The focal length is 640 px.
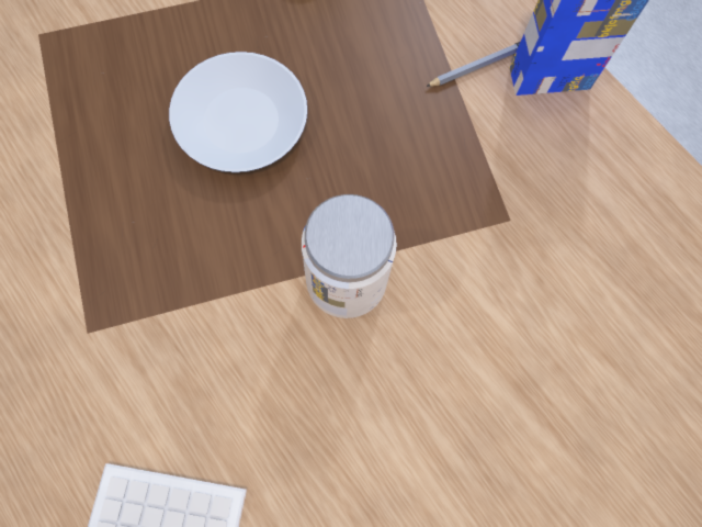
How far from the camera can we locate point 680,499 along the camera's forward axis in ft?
1.960

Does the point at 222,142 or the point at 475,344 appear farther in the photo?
the point at 222,142

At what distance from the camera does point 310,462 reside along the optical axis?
599 mm

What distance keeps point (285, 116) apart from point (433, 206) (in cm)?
19.1

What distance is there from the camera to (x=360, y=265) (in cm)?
52.5

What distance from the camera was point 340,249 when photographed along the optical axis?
1.735 ft

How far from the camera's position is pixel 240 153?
27.37 inches

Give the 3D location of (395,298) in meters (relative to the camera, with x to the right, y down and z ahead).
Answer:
(0.045, 0.035, 0.652)

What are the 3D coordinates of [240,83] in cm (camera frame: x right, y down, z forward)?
(-12.4, -20.2, 72.1)

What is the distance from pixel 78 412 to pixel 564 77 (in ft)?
2.007

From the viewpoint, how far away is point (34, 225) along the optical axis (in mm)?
667

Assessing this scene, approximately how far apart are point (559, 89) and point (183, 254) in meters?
0.457

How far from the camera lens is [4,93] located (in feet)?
2.349

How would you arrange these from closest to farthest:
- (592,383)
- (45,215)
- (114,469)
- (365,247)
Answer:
1. (365,247)
2. (114,469)
3. (592,383)
4. (45,215)

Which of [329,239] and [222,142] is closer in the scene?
[329,239]

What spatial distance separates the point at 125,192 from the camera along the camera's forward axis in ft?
2.235

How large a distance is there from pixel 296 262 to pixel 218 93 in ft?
0.715
